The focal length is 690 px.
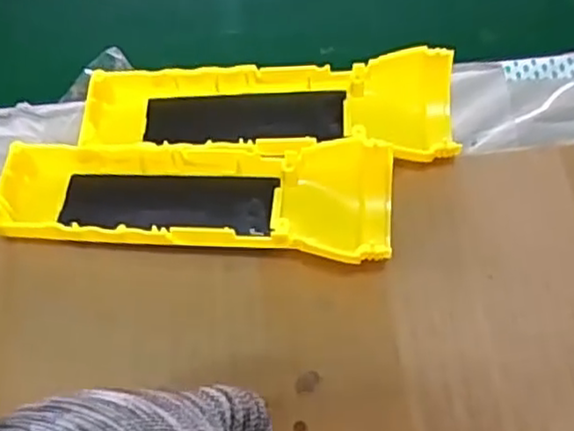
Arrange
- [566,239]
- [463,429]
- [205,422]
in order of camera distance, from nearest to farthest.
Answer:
[205,422] → [463,429] → [566,239]

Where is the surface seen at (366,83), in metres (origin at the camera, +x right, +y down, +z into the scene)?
(0.035, -0.059, 0.309)

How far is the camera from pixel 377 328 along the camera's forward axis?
26.9 cm

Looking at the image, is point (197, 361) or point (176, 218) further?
point (176, 218)

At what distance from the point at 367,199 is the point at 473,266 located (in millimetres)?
50

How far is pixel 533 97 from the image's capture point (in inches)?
12.74

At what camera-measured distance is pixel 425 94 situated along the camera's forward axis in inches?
12.23

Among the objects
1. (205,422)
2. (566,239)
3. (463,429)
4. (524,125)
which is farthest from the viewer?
(524,125)

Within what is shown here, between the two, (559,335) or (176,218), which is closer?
(559,335)

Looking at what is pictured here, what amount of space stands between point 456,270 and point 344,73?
9.9cm

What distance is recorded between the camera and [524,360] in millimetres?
263

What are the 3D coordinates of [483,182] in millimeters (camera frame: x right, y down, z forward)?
(84, -14, 298)

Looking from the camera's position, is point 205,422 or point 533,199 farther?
point 533,199

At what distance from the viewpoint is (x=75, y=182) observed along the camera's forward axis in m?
0.298

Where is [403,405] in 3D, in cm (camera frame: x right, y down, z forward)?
(4.3, 7.0, 25.6)

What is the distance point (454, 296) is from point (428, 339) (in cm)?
2.2

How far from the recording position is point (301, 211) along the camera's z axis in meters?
0.279

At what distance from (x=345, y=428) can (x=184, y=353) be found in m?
0.068

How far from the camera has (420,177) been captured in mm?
298

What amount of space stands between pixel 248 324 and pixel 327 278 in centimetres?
3.7

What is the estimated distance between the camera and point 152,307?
0.896 ft

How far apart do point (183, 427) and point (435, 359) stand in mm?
127

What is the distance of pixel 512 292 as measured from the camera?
27.6 centimetres
